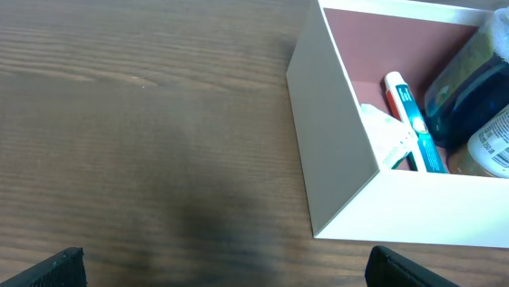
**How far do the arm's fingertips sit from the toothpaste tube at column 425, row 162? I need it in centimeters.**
24.1

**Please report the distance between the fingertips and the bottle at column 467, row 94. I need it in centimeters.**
26.8

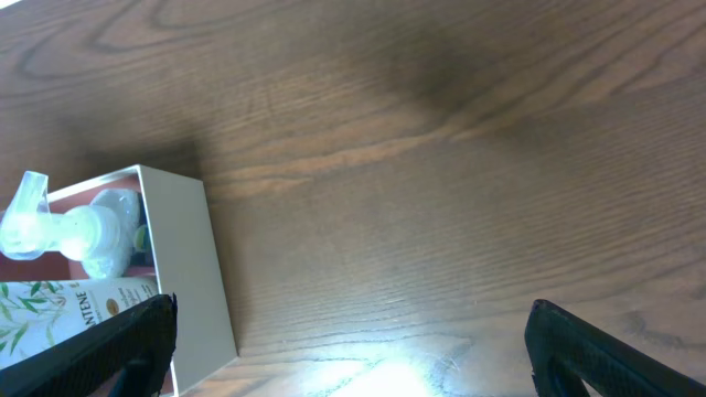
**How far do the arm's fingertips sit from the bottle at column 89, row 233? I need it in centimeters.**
25.2

